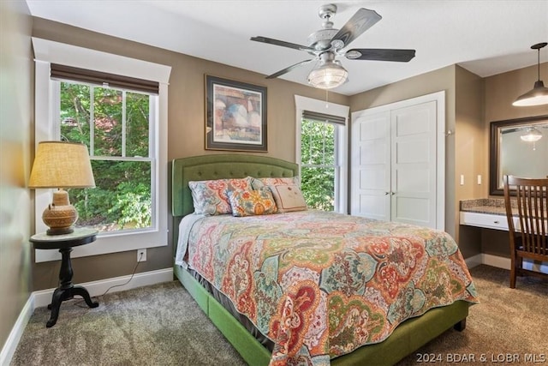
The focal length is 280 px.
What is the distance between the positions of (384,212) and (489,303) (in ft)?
6.00

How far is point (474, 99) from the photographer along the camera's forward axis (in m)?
3.66

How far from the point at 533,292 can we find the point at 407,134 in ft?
7.28

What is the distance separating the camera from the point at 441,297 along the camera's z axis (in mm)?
1823

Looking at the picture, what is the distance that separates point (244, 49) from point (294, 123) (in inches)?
52.8

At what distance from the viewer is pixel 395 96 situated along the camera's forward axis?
403cm

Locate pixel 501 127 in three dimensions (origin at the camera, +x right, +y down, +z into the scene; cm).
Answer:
(299, -73, 363)

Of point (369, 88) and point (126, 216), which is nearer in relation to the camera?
point (126, 216)

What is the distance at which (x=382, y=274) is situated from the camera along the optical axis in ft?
4.95

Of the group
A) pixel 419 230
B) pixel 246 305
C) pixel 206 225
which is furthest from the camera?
pixel 206 225

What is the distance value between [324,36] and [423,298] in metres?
1.95

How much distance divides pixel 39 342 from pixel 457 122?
4.55 metres

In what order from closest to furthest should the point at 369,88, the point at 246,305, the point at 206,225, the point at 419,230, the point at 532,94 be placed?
the point at 246,305 → the point at 419,230 → the point at 206,225 → the point at 532,94 → the point at 369,88

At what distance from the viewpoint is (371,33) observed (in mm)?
2678

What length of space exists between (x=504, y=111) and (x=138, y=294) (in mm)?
4847

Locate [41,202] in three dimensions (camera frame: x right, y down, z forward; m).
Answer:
(-2.05, 0.17, 2.44)

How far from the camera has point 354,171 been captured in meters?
4.66

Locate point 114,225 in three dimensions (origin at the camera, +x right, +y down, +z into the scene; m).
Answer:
(-1.65, 0.43, 2.86)

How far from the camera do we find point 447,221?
11.4 feet

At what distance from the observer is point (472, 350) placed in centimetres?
182

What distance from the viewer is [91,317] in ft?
7.38

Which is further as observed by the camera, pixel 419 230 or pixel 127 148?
pixel 127 148

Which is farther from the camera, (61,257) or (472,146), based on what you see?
(472,146)
